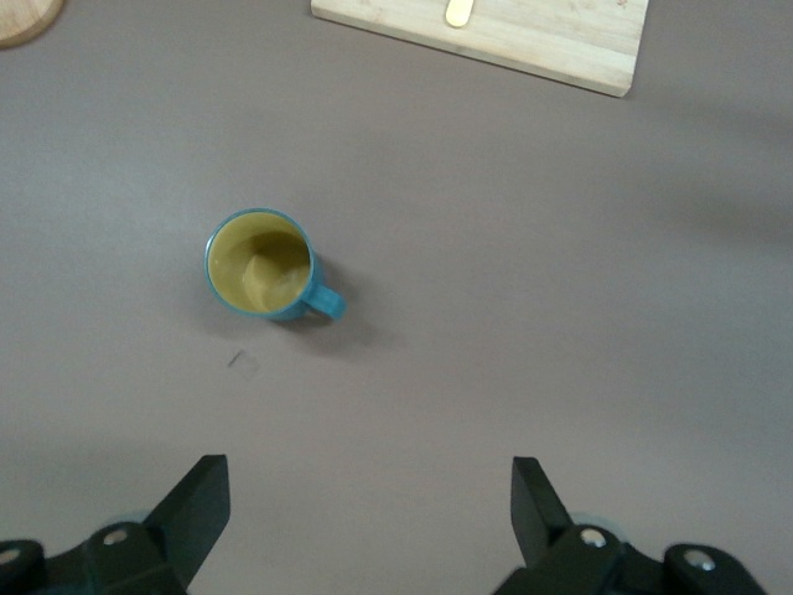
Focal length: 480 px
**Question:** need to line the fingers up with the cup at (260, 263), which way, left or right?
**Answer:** Left

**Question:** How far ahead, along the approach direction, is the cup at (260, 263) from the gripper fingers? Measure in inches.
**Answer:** Roughly 11.5in

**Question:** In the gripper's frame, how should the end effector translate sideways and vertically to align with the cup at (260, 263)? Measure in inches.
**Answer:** 4.7in left / 2.9in up

